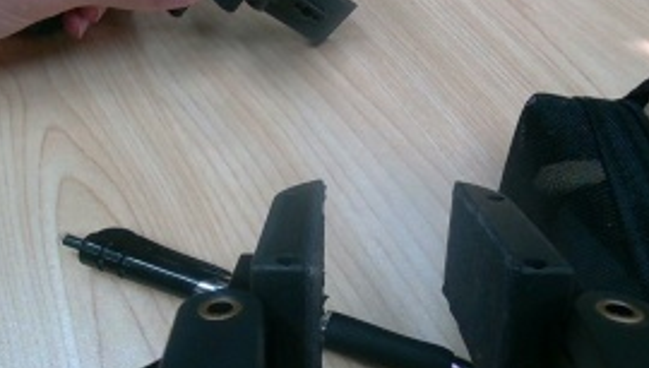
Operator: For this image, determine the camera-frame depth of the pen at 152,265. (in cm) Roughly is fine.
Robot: approx. 17 centimeters
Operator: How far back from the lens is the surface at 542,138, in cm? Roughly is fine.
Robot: approx. 14 centimeters
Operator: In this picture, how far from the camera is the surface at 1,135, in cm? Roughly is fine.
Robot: approx. 21 centimeters
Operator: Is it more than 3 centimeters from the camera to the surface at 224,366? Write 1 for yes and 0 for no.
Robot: 1
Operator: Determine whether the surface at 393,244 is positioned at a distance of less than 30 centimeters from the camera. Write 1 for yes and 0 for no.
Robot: 1
